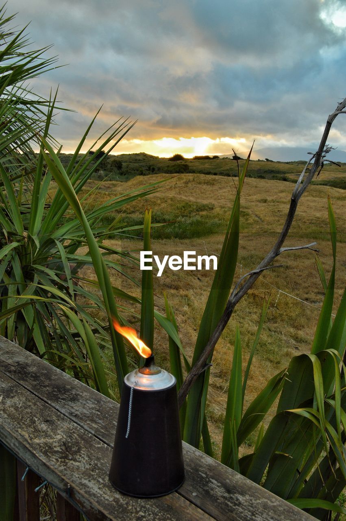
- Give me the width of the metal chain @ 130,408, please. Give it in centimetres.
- Maybe 0.4 cm.
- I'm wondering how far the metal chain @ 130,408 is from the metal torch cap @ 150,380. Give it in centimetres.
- That's roughly 4.4 cm.
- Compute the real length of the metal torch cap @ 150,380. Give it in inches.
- About 2.7 in, I think.
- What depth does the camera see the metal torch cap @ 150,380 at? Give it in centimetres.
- The depth is 76.9 cm.
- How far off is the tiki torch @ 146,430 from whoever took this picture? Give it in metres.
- Roughly 0.768 m.
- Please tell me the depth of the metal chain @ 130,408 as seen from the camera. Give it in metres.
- Maybe 0.765 m.
